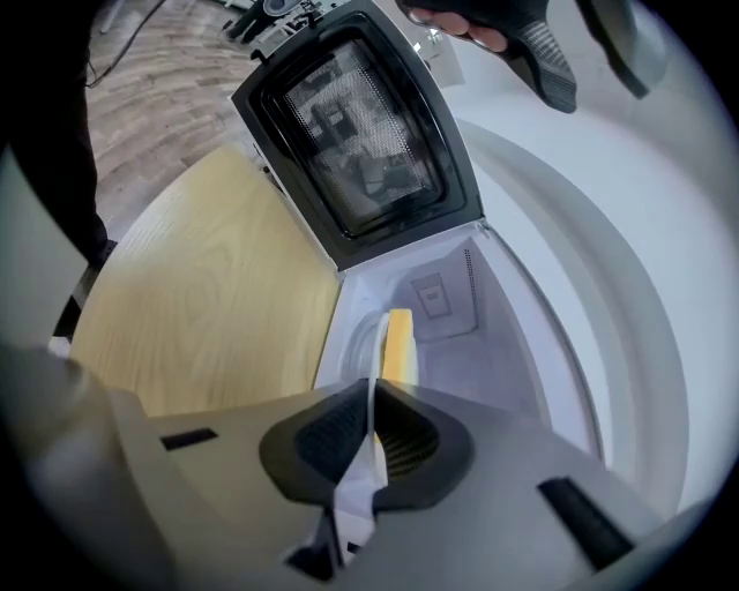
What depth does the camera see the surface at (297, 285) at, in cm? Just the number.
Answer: 22.7
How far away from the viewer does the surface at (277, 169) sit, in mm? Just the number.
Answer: 210
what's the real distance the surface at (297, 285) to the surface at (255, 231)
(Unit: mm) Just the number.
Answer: 89
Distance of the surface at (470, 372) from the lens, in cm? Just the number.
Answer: 34.0
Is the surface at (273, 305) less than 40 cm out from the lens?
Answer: Yes.
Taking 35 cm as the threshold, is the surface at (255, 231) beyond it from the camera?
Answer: No.
